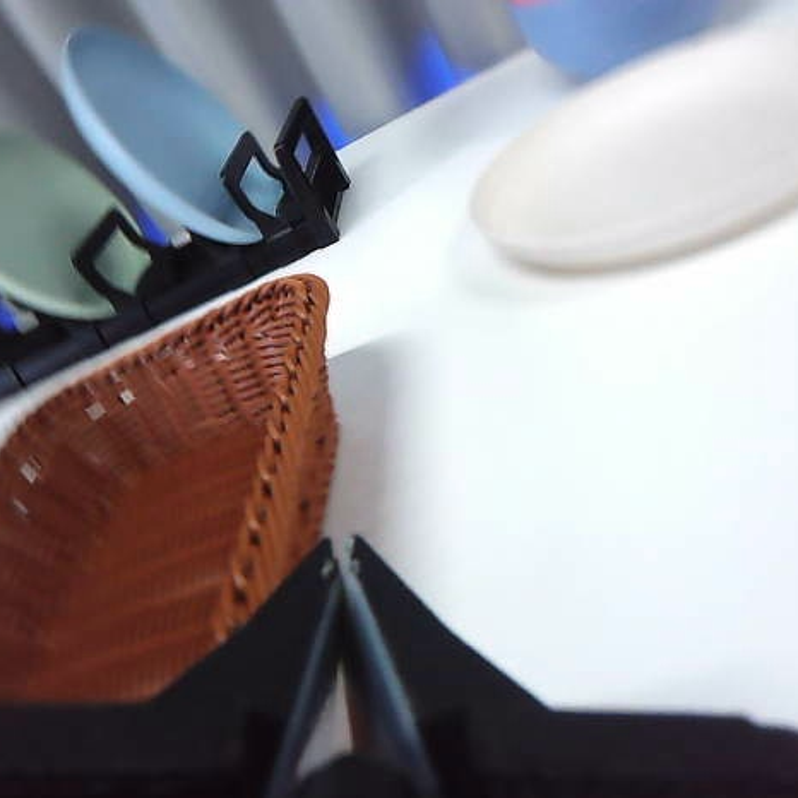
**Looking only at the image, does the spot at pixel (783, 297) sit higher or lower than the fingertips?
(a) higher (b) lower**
(a) higher

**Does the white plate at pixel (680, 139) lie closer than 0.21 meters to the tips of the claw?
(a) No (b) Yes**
(a) No

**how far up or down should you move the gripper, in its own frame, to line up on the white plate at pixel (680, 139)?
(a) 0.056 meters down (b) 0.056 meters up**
(b) 0.056 meters up

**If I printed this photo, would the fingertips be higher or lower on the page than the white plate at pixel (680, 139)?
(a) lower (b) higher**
(a) lower

